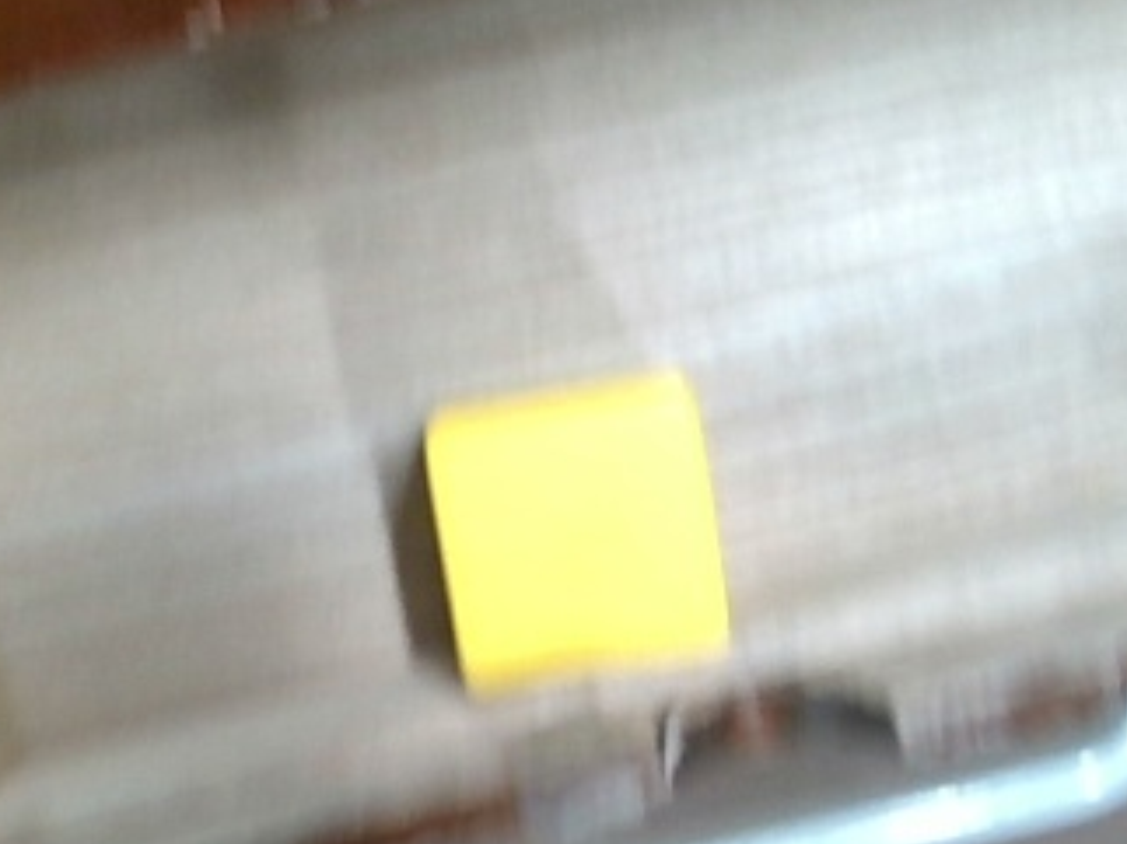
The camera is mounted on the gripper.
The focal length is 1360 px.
### If the photo were cut vertically halfway between the handle and the yellow block located at column 575, row 516, would the handle be on the right or left piece?
A. left
B. right
B

### To close the gap between the handle and the yellow block located at column 575, row 516 by moving only the yellow block located at column 575, row 516, which way should the arm slide it in the image, left or right?
A. right
B. left
A

